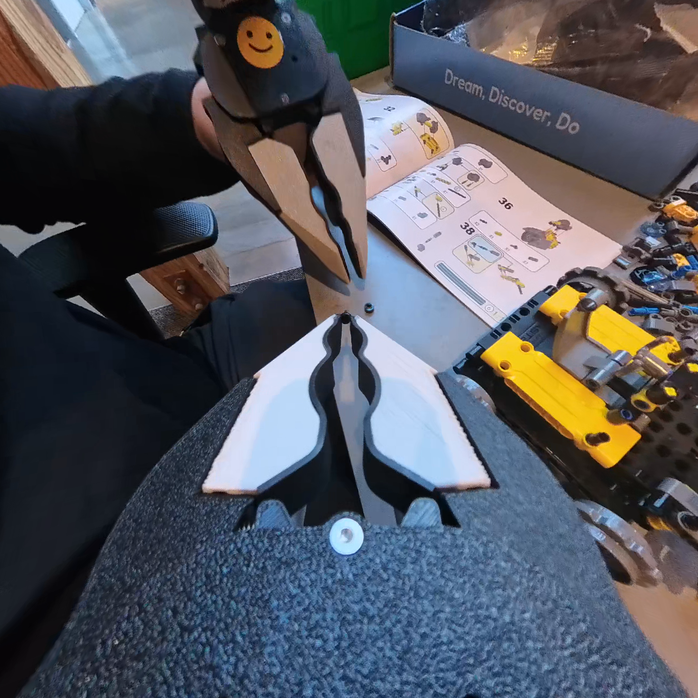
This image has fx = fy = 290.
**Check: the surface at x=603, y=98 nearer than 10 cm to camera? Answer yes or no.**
no

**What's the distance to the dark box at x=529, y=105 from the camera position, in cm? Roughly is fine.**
27

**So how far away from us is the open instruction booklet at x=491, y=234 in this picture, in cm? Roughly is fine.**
24

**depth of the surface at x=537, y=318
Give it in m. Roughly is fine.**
0.17

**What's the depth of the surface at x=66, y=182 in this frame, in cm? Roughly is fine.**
25

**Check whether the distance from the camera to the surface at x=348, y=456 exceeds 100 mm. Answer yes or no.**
yes

